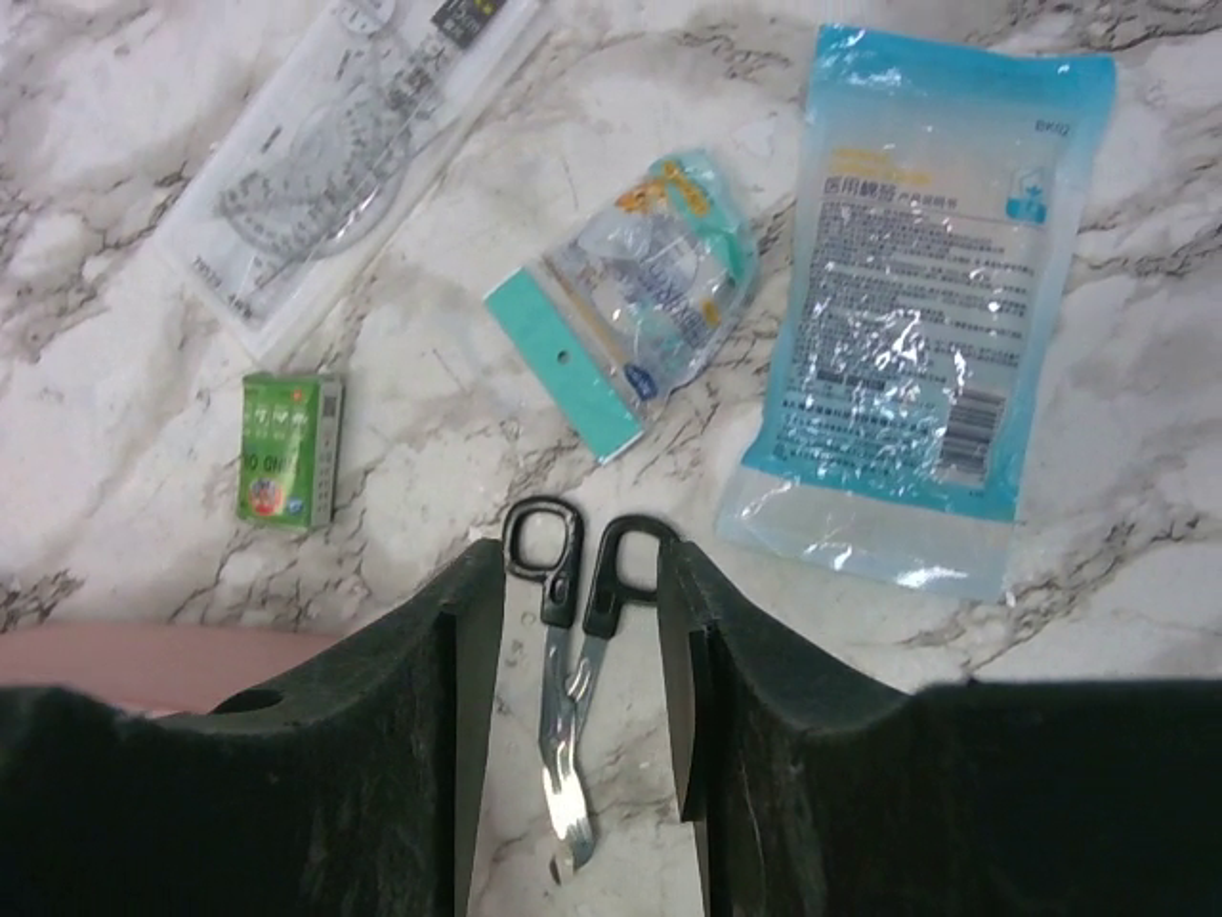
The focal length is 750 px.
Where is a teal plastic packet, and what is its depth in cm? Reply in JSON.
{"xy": [948, 153], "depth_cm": 24.0}
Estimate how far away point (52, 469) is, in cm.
32.9
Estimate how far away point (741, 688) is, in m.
0.077
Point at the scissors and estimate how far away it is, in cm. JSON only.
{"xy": [566, 698], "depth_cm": 28.1}
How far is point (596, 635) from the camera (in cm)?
27.5
